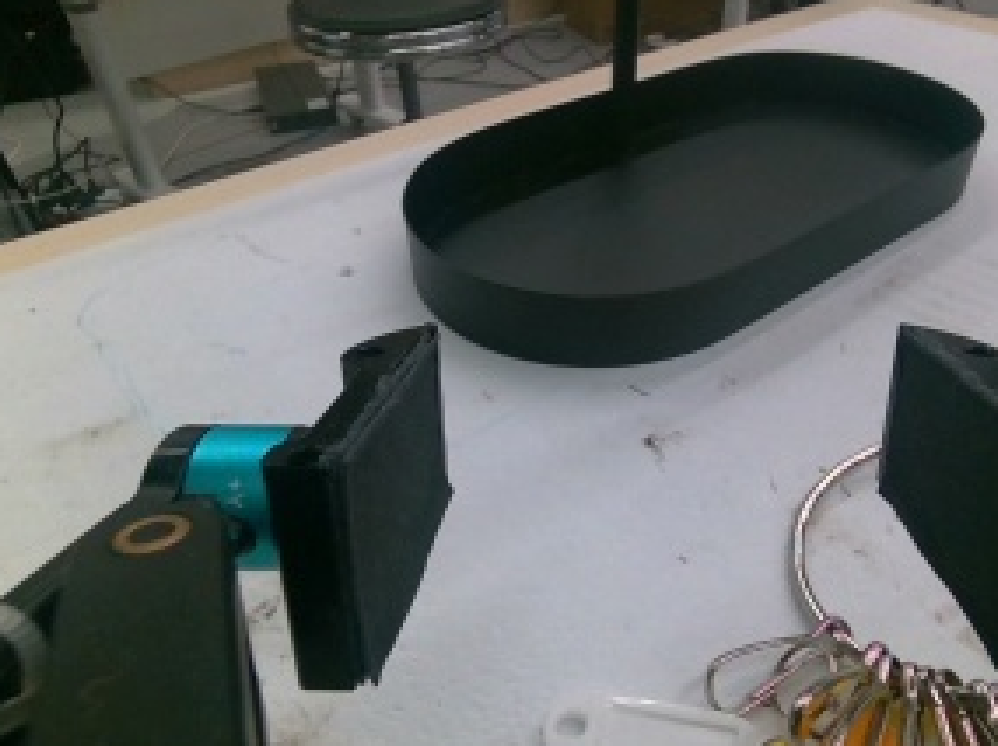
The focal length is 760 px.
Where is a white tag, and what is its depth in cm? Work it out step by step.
Location: (628, 744)
Edge pixels: (544, 744), (747, 744)
Size in pixels = 747 - 544 = 203 px
Real size ≈ 4.5 cm
Depth = focal length * real size / size in pixels = 760 * 4.5 / 203 = 16.8 cm
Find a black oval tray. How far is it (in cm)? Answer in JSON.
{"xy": [642, 211], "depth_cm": 35.0}
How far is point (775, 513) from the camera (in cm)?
21.6
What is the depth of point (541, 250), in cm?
32.4
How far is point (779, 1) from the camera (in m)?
2.41
